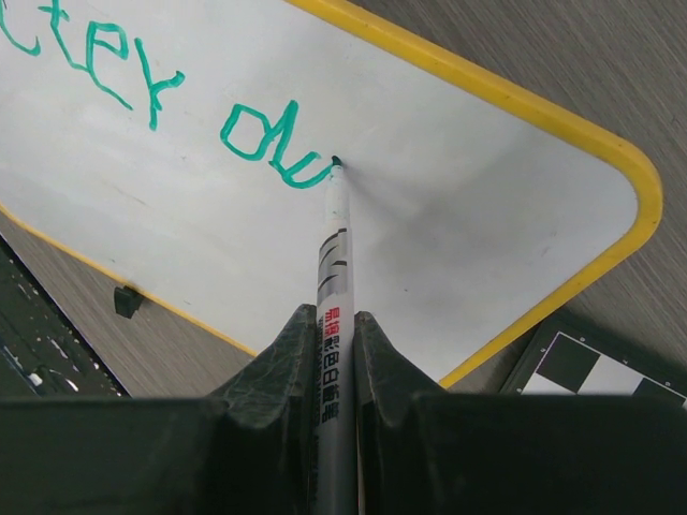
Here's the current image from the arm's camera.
### Is the spot at column 651, row 374 or is the spot at column 30, row 312 the farther one from the camera?
spot at column 30, row 312

### Depth order question: does the spot at column 380, row 147 come after the spot at column 40, row 265 going away from the camera? True or false?
False.

### Along the viewing direction, how far away is the spot at column 103, row 47 (centimetres)?
18.0

### Depth reading at the spot at column 627, row 343 (centimetres)?
35.7

### Let me check the distance from the spot at column 30, row 312 to the spot at column 380, row 147. Give it in centimetres.
38.1

### How far does the spot at column 251, row 262 lie from the point of view of this shot (centimetres)?
25.3

### How far from the spot at column 103, row 47 is the spot at column 251, row 262 (centimetres)?
12.0

